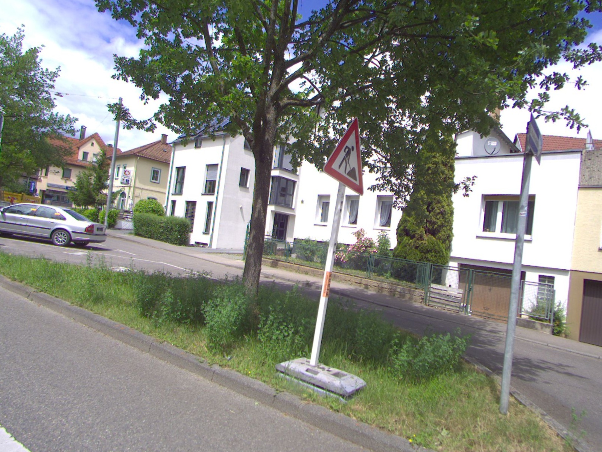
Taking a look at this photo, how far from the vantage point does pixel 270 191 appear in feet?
22.3

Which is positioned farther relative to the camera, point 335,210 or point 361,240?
point 335,210

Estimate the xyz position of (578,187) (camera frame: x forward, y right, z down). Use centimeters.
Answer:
(1190, 933, -124)

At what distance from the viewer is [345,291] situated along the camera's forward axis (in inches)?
524

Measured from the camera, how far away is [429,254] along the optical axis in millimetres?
13832

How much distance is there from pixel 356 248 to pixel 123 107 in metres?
11.8

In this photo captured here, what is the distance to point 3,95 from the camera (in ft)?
62.3

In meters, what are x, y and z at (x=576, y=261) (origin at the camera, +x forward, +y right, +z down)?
(11.80, 9.21, 1.16)

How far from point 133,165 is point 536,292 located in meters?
37.7

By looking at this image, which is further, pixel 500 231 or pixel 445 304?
pixel 500 231

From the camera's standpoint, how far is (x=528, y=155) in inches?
142

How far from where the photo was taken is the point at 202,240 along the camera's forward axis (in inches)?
1130

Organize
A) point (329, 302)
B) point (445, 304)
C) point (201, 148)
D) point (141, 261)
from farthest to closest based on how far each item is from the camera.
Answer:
1. point (201, 148)
2. point (141, 261)
3. point (445, 304)
4. point (329, 302)

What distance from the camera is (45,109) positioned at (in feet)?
66.4

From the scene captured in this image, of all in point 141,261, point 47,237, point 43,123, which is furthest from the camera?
point 43,123

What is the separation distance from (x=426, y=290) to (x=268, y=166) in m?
8.64

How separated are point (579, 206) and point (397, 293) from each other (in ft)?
22.2

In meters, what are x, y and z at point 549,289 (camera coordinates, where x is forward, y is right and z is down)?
(12.28, 8.63, 2.13)

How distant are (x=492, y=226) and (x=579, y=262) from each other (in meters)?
3.18

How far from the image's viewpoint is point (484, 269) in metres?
14.1

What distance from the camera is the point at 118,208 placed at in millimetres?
40612

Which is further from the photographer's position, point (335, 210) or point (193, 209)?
point (193, 209)

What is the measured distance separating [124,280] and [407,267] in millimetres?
10061
